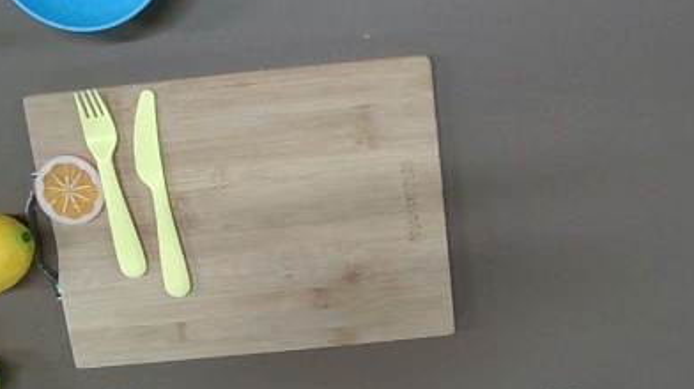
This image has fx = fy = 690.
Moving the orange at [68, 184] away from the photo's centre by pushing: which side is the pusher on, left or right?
Right.

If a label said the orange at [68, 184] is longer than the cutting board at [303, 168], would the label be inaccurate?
Yes.

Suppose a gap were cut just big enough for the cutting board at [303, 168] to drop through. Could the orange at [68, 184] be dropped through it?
Yes.

